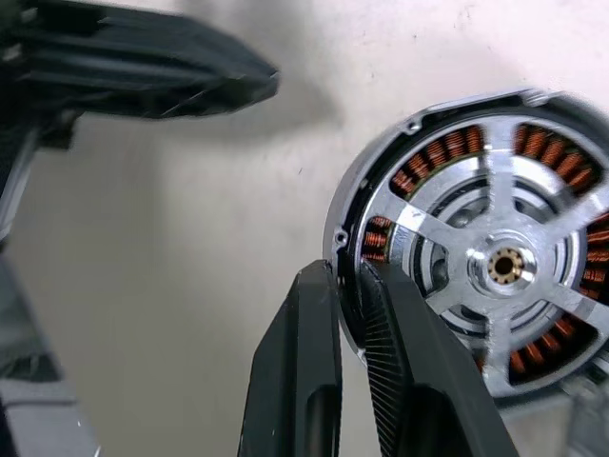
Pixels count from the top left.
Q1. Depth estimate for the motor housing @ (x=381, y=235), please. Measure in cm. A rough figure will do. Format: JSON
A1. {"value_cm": 10}

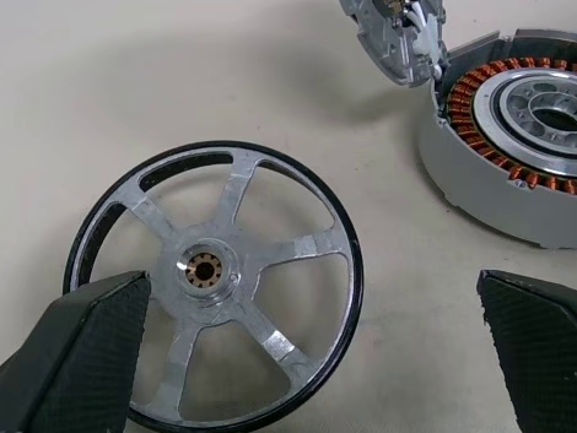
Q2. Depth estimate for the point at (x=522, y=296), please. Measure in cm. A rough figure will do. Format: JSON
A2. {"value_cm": 9}

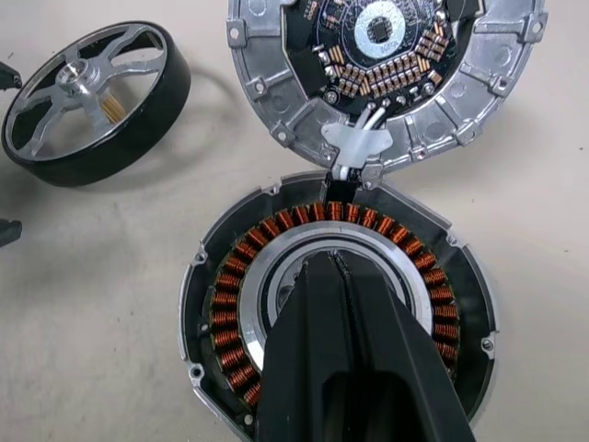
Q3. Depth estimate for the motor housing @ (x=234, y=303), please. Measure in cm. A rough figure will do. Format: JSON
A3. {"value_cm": 11}

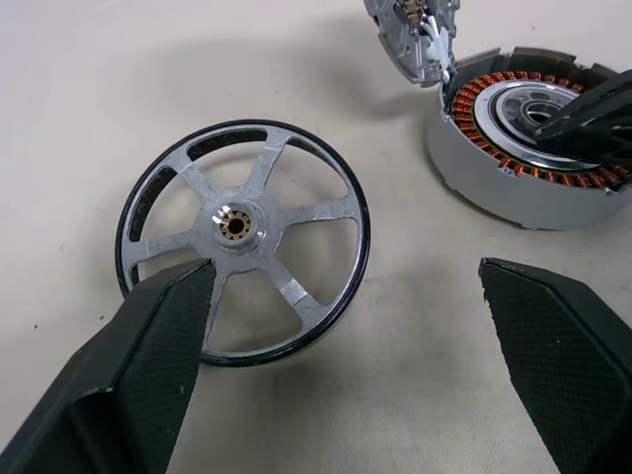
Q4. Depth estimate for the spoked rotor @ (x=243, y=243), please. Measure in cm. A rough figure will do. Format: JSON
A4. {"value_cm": 12}

